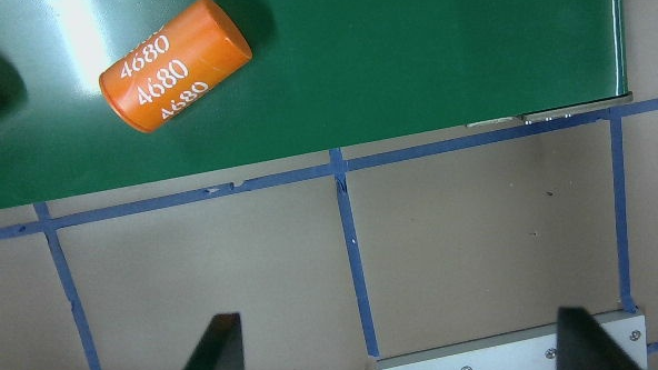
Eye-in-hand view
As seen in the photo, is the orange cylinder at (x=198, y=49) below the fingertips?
No
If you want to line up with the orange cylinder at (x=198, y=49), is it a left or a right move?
Left
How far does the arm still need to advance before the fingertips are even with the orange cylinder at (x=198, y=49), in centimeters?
15.8 centimeters
